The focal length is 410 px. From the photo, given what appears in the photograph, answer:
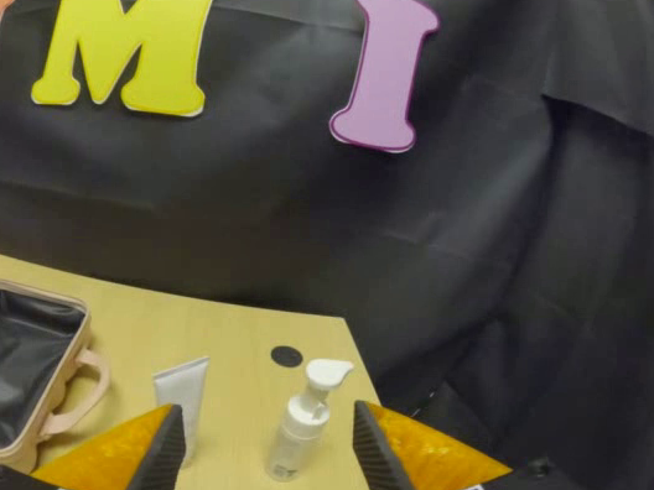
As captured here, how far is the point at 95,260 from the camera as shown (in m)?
0.703

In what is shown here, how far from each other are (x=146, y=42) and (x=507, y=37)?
69.1 cm

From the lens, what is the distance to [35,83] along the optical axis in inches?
21.36

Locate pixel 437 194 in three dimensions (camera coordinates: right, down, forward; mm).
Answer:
(222, -114, 785)

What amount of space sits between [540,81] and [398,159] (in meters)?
0.407

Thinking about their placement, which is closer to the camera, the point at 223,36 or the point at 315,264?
the point at 223,36

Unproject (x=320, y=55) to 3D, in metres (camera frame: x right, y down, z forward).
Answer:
(0.001, -0.368, 0.630)

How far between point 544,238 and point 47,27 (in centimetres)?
112.5

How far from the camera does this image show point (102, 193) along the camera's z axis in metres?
0.656

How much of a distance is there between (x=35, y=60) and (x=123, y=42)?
18.0 cm

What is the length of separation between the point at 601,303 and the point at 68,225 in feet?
3.518

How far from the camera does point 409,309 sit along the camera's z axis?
0.885 metres

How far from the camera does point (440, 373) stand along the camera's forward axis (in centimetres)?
99.4

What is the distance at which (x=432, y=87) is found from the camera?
0.695 meters

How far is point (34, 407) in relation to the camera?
13.21 inches

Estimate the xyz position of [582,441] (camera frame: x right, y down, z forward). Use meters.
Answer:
(0.575, 0.452, 0.647)

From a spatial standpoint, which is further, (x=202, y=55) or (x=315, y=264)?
(x=315, y=264)

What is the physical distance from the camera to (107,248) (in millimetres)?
698

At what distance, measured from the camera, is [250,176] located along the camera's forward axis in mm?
697

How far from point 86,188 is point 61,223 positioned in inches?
3.86
